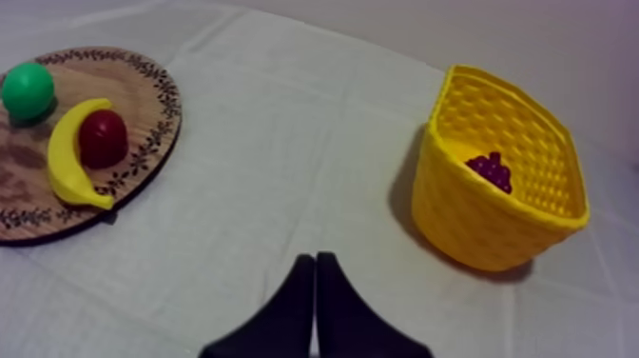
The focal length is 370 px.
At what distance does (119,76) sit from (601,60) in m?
0.76

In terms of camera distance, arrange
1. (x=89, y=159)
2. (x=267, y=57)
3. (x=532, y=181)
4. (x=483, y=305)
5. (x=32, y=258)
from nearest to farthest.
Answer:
1. (x=32, y=258)
2. (x=89, y=159)
3. (x=483, y=305)
4. (x=532, y=181)
5. (x=267, y=57)

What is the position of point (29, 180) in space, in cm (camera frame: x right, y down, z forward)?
(-27.6, 0.0, 25.8)

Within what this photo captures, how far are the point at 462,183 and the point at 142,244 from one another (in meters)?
0.25

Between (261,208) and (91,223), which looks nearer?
(91,223)

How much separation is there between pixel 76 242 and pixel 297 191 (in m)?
0.20

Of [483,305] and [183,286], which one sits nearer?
[183,286]

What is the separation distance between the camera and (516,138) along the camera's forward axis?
1.391ft

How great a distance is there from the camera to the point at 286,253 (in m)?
0.29

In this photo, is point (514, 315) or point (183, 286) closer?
point (183, 286)

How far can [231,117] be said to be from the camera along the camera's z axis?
38.7 cm

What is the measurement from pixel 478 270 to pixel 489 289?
22 millimetres

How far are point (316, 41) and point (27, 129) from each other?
17.01 inches

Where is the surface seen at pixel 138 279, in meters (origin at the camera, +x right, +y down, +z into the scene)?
(-0.143, 0.074, 0.242)

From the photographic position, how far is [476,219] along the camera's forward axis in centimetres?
27.8

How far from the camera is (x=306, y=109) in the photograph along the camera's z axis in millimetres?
430

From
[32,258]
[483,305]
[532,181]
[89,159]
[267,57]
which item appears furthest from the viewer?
[267,57]

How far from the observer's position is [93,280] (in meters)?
0.23

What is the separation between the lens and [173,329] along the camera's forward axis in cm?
22.5

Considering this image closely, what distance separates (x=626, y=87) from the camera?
20.77 inches

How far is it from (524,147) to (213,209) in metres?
0.37

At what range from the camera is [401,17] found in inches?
22.33

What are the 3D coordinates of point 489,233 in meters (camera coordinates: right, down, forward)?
(0.130, 0.044, 0.281)
